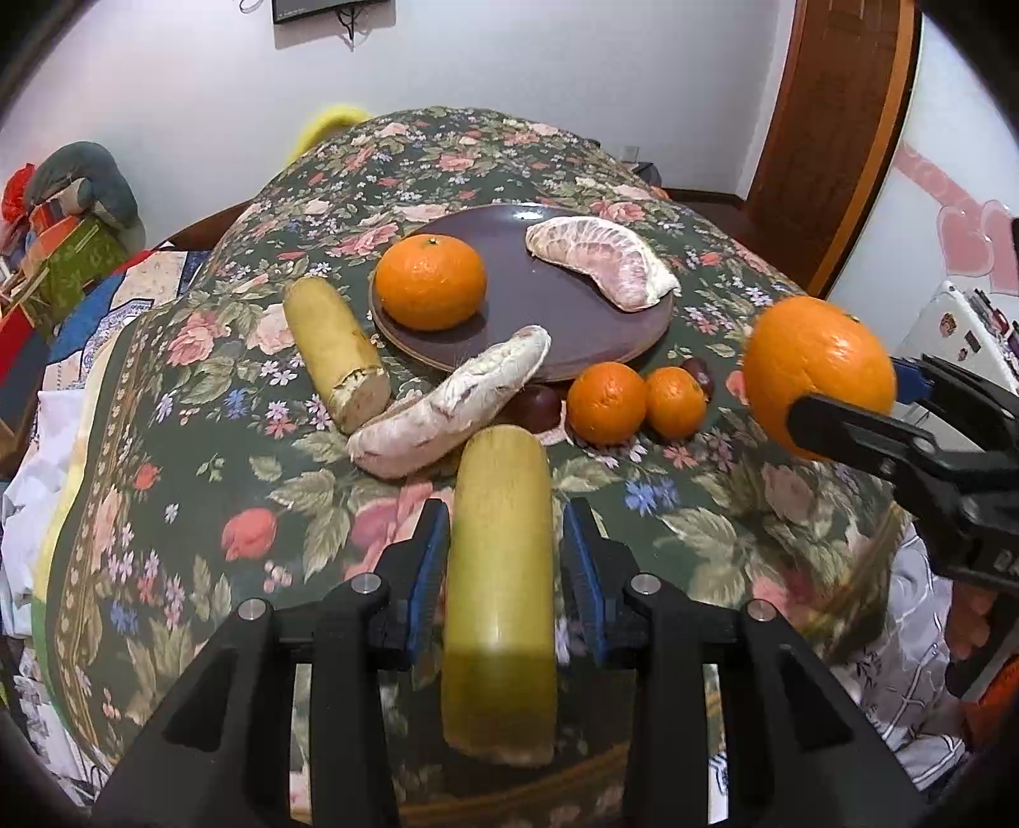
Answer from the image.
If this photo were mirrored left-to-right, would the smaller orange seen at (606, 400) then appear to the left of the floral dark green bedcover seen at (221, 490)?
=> Yes.
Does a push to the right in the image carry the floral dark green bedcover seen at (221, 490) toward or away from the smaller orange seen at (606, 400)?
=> Toward.
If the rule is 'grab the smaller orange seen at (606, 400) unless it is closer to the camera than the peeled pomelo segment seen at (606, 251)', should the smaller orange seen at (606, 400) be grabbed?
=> No.
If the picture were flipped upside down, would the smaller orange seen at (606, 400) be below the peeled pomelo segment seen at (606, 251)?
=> No.
